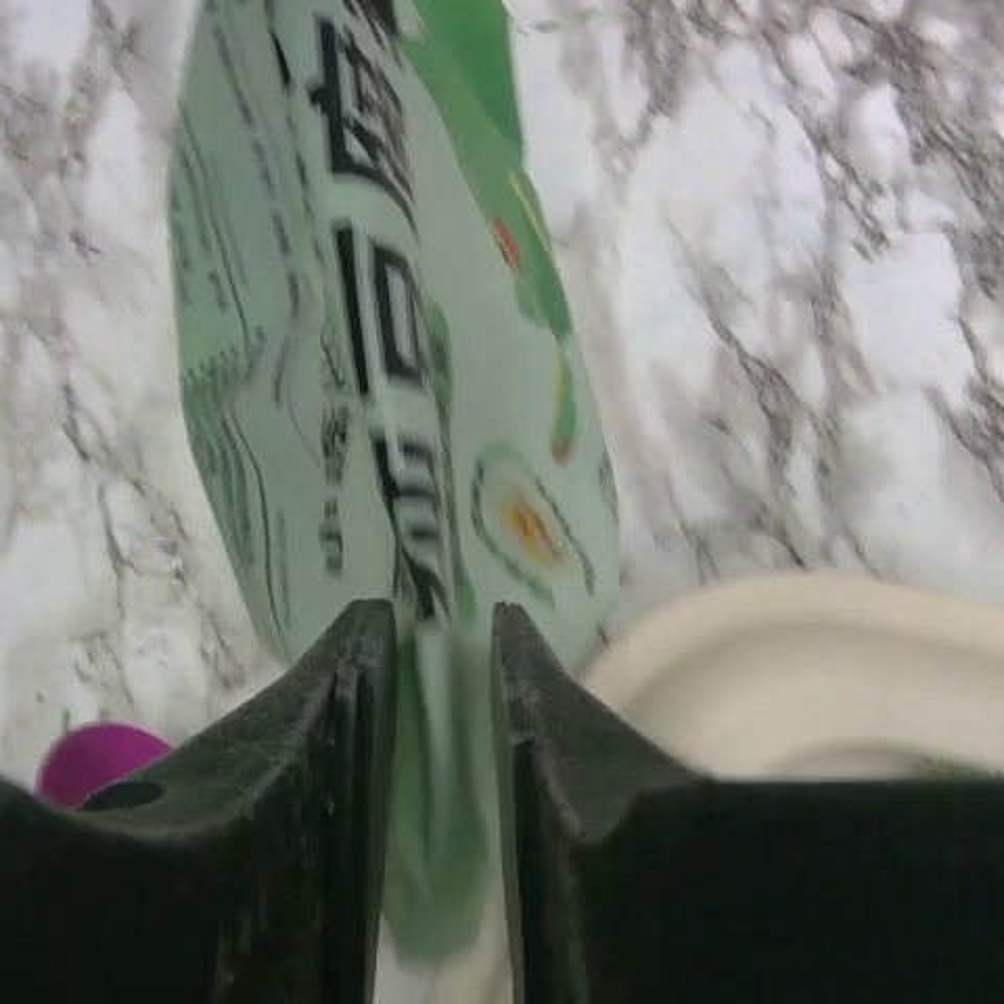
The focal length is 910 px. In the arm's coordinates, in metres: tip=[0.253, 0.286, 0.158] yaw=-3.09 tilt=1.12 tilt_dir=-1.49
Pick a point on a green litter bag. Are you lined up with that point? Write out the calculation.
Green litter bag: pixel (392, 417)
Where the gripper would land, going straight down: (487, 678)
Gap right in the image ≈ -0.010 m
Gap up in the image ≈ 0.039 m
Image right, in the arm's axes = (cos(yaw), sin(yaw)) = (cos(-3.09), sin(-3.09)) = (-0.999, -0.052)
Image up, in the arm's axes = (-sin(yaw), cos(yaw)) = (0.052, -0.999)
Move = gap right × image right + gap up × image up = -0.010 × (-0.999, -0.052) + 0.039 × (0.052, -0.999) = (0.012, -0.038) m
Goal = tip + move = (0.253, 0.286) + (0.012, -0.038) = (0.265, 0.248) m
Length of the move = √(0.012² + (-0.038)²) = 0.040 m
Lined up (within 0.02 m)? 0.040 ≥ 0.02, so no
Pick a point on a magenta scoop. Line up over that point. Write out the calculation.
Magenta scoop: pixel (101, 751)
Where the gripper would land, going straight down: (487, 678)
Gap right in the image ≈ -0.106 m
Gap up in the image ≈ -0.023 m
Image right, in the arm's axes = (cos(yaw), sin(yaw)) = (cos(-3.09), sin(-3.09)) = (-0.999, -0.052)
Image up, in the arm's axes = (-sin(yaw), cos(yaw)) = (0.052, -0.999)
Move = gap right × image right + gap up × image up = -0.106 × (-0.999, -0.052) + (-0.023) × (0.052, -0.999) = (0.105, 0.028) m
Goal = tip + move = (0.253, 0.286) + (0.105, 0.028) = (0.358, 0.314) m
Length of the move = √(0.105² + 0.028²) = 0.109 m
Lined up before moving (within 0.02 m)? 0.109 ≥ 0.02, so no
